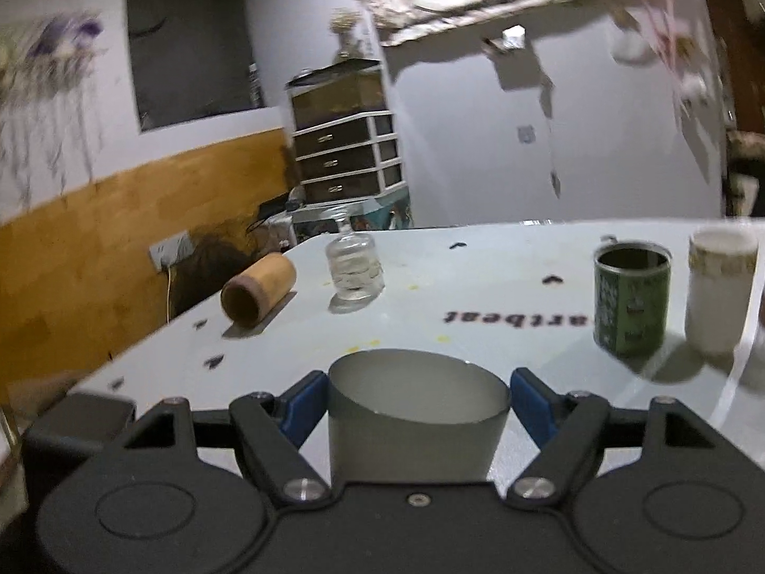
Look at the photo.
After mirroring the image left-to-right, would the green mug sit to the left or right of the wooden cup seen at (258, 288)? left
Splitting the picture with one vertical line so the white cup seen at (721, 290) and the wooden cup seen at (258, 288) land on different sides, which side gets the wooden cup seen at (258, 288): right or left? left
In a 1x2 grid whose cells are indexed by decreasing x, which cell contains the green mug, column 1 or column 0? column 0
